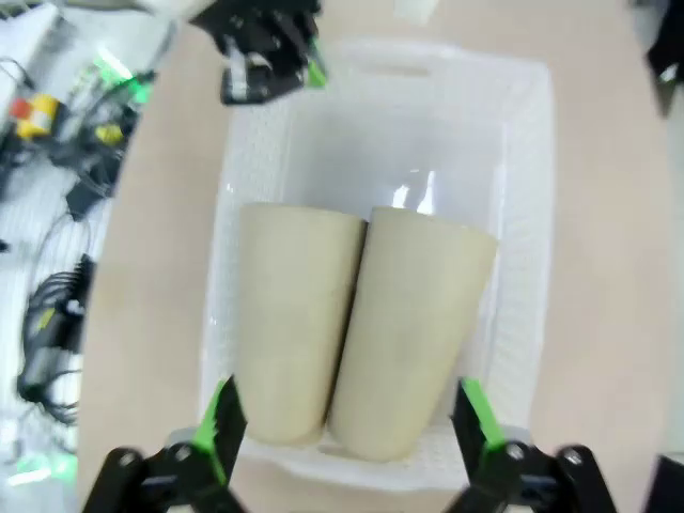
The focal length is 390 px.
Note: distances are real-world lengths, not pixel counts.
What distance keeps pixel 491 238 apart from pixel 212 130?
0.288 meters

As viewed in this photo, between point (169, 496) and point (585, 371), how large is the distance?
1.067 ft

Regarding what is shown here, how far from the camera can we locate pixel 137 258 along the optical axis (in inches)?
13.47

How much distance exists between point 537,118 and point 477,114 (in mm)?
125

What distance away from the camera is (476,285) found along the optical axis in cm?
21.1

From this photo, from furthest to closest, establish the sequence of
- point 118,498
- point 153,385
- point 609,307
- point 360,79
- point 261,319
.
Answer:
point 360,79, point 153,385, point 609,307, point 261,319, point 118,498

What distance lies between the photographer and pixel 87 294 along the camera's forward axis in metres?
0.477

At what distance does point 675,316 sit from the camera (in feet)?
0.909

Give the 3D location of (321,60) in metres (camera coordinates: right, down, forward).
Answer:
(-0.015, -0.147, 0.245)

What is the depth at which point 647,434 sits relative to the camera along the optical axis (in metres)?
0.262

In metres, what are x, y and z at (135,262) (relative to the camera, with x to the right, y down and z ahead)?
(-0.203, -0.008, 0.342)

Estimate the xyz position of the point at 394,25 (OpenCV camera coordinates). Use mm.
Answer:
(56, -264, 358)

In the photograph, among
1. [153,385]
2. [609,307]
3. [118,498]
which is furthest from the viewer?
[153,385]

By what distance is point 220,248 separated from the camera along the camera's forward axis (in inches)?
9.68

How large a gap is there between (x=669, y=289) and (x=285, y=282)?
14.03 inches

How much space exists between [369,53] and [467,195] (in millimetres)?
147

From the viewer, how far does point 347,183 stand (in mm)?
332

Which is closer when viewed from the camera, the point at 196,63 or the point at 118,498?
the point at 118,498

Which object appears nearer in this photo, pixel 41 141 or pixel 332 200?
pixel 332 200

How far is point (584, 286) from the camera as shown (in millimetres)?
295

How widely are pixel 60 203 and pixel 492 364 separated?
678 millimetres

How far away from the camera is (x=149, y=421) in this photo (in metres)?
0.313

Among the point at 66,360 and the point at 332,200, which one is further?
the point at 66,360
